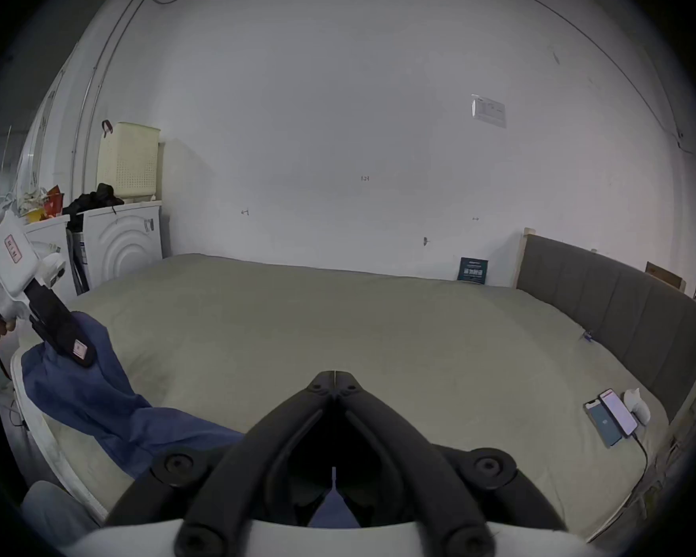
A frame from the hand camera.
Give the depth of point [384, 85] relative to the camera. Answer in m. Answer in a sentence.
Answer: In this image, the depth of point [384, 85] is roughly 0.87 metres.
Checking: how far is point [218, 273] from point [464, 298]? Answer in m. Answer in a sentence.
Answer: Taking depth into account, point [218, 273] and point [464, 298] are 1.08 metres apart.
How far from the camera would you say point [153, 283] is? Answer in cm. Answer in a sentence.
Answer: Point [153, 283] lies at roughly 71 centimetres from the camera.
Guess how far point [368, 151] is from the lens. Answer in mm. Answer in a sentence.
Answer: Relative to the camera, point [368, 151] sits at a depth of 998 millimetres.
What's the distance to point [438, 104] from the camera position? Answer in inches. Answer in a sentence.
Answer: Point [438, 104] sits 35 inches from the camera.
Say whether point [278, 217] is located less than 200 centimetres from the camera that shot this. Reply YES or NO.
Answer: YES
